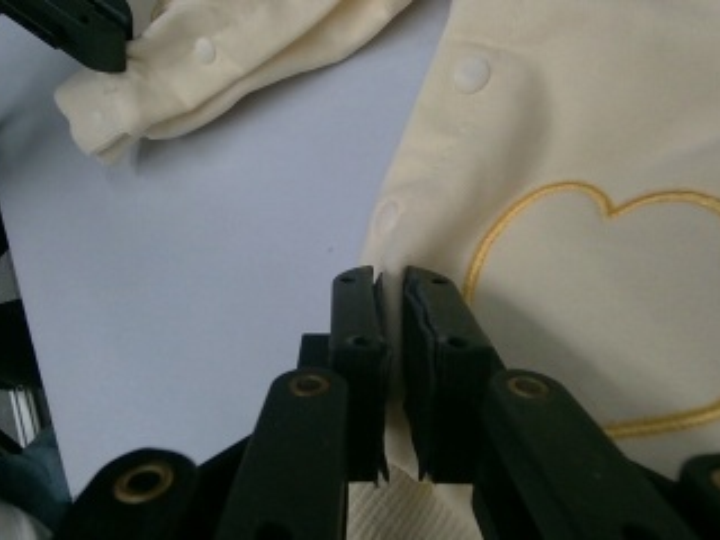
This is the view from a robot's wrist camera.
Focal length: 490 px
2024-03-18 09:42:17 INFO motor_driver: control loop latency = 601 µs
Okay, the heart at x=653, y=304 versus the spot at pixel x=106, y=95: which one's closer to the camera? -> The heart at x=653, y=304.
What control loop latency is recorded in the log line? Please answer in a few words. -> 601 µs
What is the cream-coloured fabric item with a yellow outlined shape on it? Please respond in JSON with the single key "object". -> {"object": "garment"}
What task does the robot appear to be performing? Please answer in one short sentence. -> The robot appears to be handling a garment on a table, possibly in order to fold it.
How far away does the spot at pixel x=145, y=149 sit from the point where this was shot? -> 22.4 cm.
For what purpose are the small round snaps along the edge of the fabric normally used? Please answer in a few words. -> Fastening the garment closed.
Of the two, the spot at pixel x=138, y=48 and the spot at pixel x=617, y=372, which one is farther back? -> The spot at pixel x=138, y=48.
